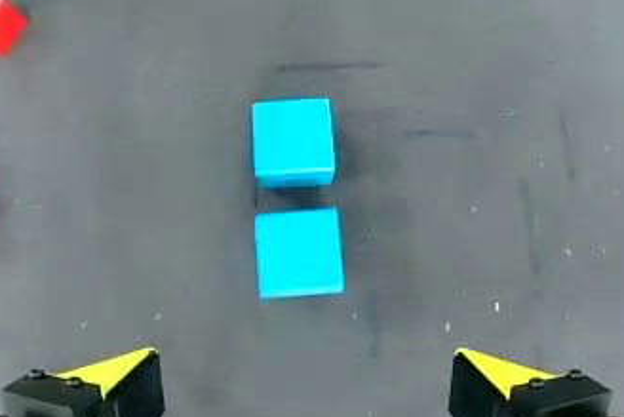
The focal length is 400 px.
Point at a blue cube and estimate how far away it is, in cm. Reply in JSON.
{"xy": [297, 242], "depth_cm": 14.5}
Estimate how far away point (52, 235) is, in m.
0.171
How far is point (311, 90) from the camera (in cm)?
18.4
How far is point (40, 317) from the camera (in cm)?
16.5
